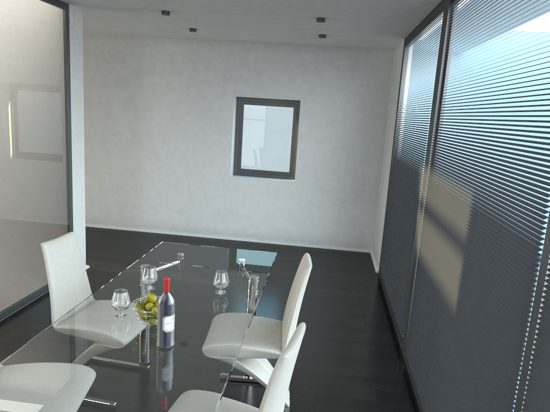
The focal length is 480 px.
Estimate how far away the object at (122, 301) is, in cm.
246.4
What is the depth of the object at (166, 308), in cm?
216.2
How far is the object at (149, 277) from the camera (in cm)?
285.2
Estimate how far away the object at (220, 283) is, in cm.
285.6
